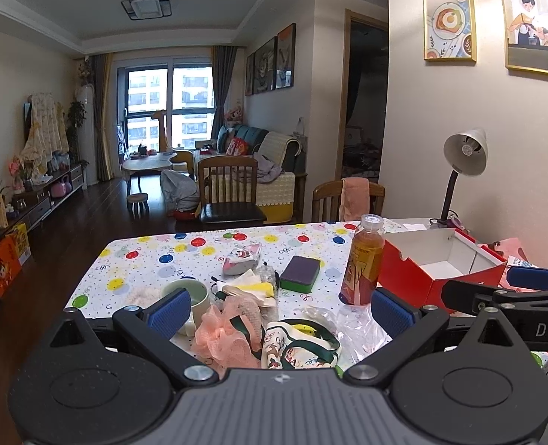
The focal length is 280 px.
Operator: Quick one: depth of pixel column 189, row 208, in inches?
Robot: Around 102.4 in.
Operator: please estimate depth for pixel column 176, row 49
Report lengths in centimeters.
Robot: I'd estimate 386.6 cm.
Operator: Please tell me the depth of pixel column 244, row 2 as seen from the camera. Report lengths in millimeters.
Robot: Estimated at 2555 mm.
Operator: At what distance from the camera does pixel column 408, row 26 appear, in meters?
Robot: Looks like 0.994 m.
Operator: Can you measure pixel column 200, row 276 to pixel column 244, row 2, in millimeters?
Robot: 3360 mm or so.
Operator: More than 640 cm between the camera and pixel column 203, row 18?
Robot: No.
